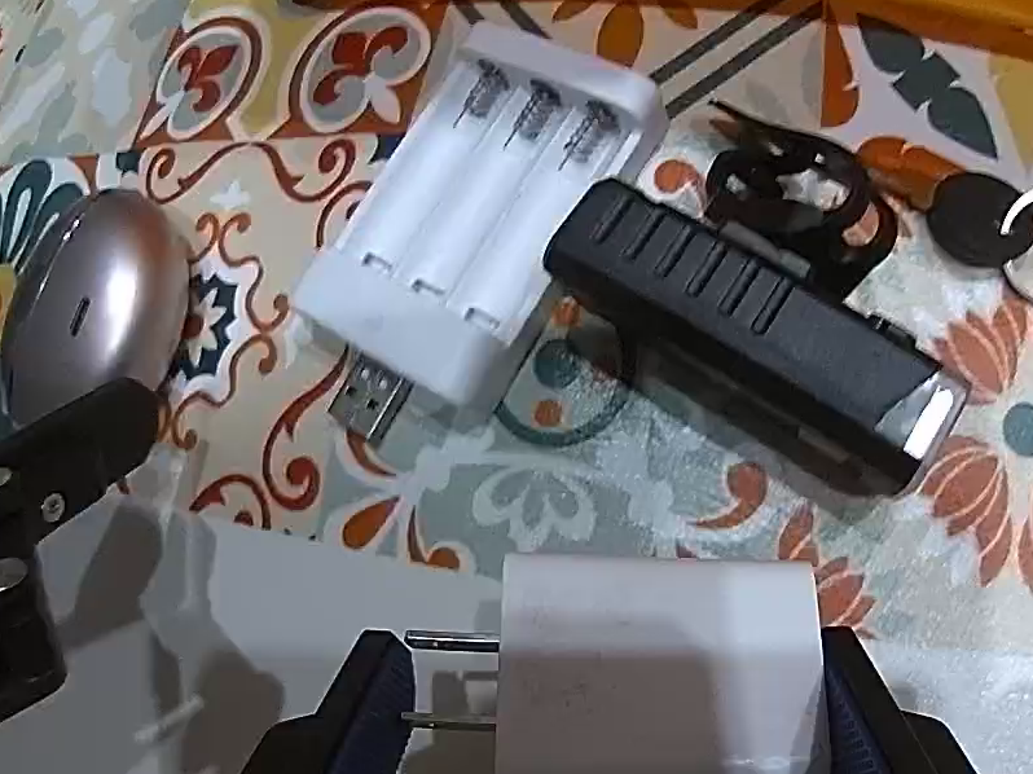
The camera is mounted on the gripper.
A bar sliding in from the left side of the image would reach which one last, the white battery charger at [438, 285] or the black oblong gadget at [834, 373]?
the black oblong gadget
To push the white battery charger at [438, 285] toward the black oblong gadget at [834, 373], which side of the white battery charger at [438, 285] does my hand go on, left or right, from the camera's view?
left
